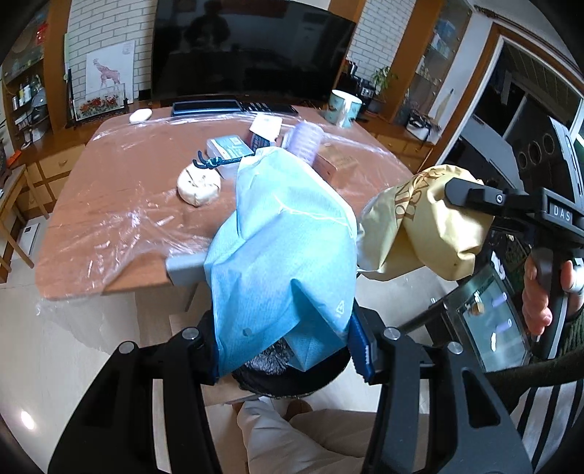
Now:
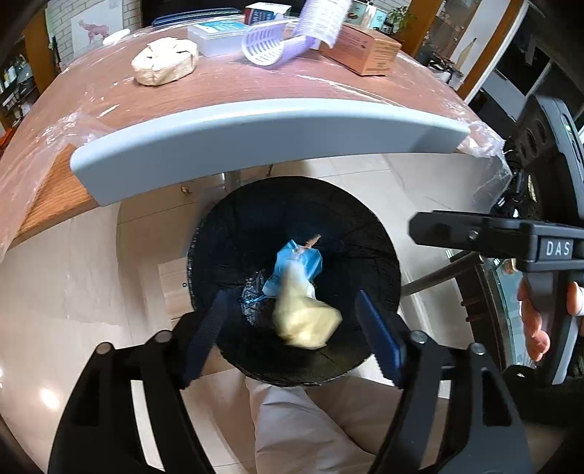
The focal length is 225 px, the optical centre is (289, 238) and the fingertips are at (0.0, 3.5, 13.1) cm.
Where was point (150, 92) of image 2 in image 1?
[193, 211]
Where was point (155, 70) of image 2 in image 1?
[197, 198]
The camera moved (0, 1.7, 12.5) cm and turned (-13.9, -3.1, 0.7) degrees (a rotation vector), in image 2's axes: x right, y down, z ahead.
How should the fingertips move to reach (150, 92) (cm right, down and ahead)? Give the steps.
In image 1: (193, 211)
Lens distortion: too large to triangulate
Depth by eye: about 11.3 cm
Right of the camera: about -10.1 cm
Down from the camera: about -10.6 cm
From the fingertips = (right, down, depth) - fingertips = (-10.1, -10.6, 11.3) - (0.0, 3.5, 13.1) = (-10.1, -14.1, -1.8) cm
Between the fingers? no
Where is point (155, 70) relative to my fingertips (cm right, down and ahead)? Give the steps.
In image 1: (197, 198)
Lens distortion: too large to triangulate
Depth by eye: about 10.4 cm
Right of the camera: about -9.6 cm
Down from the camera: about -12.0 cm
From the fingertips = (right, down, depth) - fingertips = (-9.6, -12.0, 10.4) - (0.0, 3.5, 13.1) = (-9.6, -15.5, -2.7) cm
Between the fingers? no
